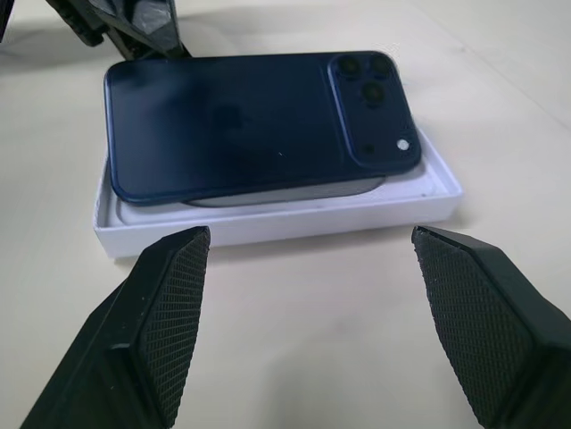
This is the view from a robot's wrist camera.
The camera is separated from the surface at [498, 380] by 6 centimetres.
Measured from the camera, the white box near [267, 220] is 15 centimetres away.
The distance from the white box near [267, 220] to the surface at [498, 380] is 11 centimetres.
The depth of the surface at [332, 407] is 12 centimetres.
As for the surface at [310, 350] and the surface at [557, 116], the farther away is the surface at [557, 116].
